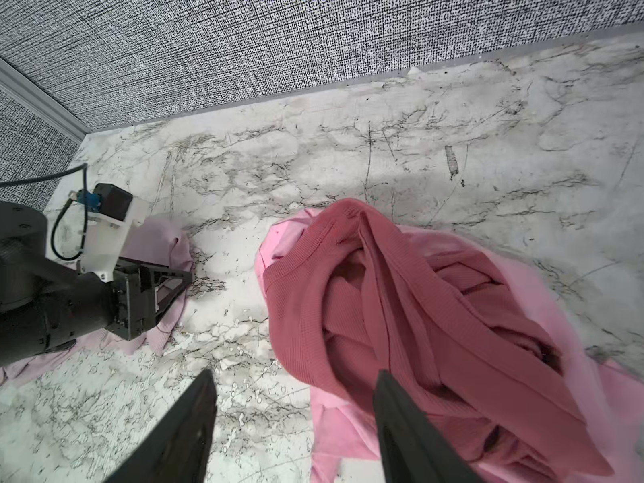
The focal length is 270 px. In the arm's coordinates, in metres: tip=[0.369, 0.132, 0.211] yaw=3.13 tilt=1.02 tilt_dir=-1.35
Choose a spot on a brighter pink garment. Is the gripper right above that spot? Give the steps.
Brighter pink garment: at (348, 426)
Going straight down, the gripper lands at: (345, 389)
Error right in the picture: about -0.015 m
Error up in the picture: about -0.025 m
Picture right, in the arm's axes = (cos(yaw), sin(yaw)) = (cos(3.13), sin(3.13)) = (-1.000, 0.012)
Picture up, in the arm's axes = (-sin(yaw), cos(yaw)) = (-0.012, -1.000)
Move = error right * picture right + error up * picture up = -0.015 * (-1.000, 0.012) + (-0.025) * (-0.012, -1.000) = (0.015, 0.025) m
Goal = tip + move = (0.369, 0.132) + (0.015, 0.025) = (0.384, 0.157) m
Length of the move = sqrt(0.015^2 + 0.025^2) = 0.029 m
Lined up (within 0.02 m)? 0.029 >= 0.02, so no
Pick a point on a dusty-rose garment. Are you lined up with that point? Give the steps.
Dusty-rose garment: at (372, 307)
Going straight down, the gripper lands at: (345, 389)
Error right in the picture: about 0.024 m
Error up in the picture: about 0.044 m
Picture right, in the arm's axes = (cos(yaw), sin(yaw)) = (cos(3.13), sin(3.13)) = (-1.000, 0.012)
Picture up, in the arm's axes = (-sin(yaw), cos(yaw)) = (-0.012, -1.000)
Move = error right * picture right + error up * picture up = 0.024 * (-1.000, 0.012) + 0.044 * (-0.012, -1.000) = (-0.025, -0.044) m
Goal = tip + move = (0.369, 0.132) + (-0.025, -0.044) = (0.344, 0.088) m
Length of the move = sqrt((-0.025)^2 + (-0.044)^2) = 0.051 m
Lined up (within 0.02 m)? 0.051 >= 0.02, so no
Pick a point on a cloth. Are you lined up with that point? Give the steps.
Cloth: at (168, 248)
Going straight down, the gripper lands at: (345, 389)
Error right in the picture: about -0.263 m
Error up in the picture: about 0.176 m
Picture right, in the arm's axes = (cos(yaw), sin(yaw)) = (cos(3.13), sin(3.13)) = (-1.000, 0.012)
Picture up, in the arm's axes = (-sin(yaw), cos(yaw)) = (-0.012, -1.000)
Move = error right * picture right + error up * picture up = -0.263 * (-1.000, 0.012) + 0.176 * (-0.012, -1.000) = (0.261, -0.179) m
Goal = tip + move = (0.369, 0.132) + (0.261, -0.179) = (0.630, -0.047) m
Length of the move = sqrt(0.261^2 + (-0.179)^2) = 0.316 m
Lined up (within 0.02 m)? 0.316 >= 0.02, so no
